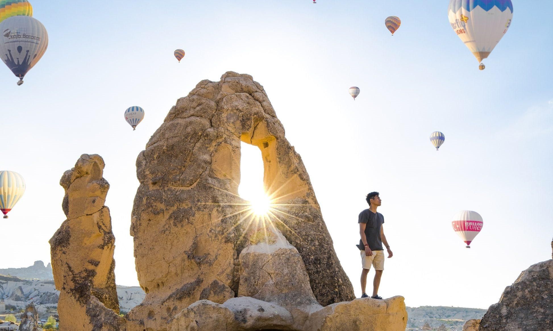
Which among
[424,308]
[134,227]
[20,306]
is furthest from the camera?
[424,308]

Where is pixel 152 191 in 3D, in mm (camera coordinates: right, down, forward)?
(-2072, 440, 9812)

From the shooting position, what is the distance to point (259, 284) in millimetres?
8297

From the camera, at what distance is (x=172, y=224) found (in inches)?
373

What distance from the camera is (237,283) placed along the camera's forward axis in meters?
8.74

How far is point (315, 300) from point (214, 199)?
2.35 meters

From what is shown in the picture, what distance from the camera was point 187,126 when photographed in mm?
10125

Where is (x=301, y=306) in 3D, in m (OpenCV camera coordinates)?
(0.35, 1.92, 7.96)

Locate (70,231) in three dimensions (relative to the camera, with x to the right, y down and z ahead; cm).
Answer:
(-386, 123, 1098)

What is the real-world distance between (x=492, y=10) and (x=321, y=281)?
51.5 feet

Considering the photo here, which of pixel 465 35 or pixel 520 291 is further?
pixel 465 35

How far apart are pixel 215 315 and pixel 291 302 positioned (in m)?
1.38

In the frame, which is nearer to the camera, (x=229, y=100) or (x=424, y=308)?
(x=229, y=100)

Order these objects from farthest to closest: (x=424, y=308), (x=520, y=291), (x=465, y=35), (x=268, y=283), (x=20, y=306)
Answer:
(x=424, y=308) > (x=20, y=306) > (x=465, y=35) > (x=268, y=283) > (x=520, y=291)

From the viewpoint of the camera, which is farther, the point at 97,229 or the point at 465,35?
the point at 465,35

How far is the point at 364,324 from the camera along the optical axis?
23.4ft

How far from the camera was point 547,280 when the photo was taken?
3.69 metres

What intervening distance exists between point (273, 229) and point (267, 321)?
2.15 m

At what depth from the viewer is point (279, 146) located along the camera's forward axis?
10.4 metres

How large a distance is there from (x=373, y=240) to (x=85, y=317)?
17.5 ft

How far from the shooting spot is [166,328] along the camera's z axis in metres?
8.78

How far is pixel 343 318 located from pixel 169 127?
4837 mm

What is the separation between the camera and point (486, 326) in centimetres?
365
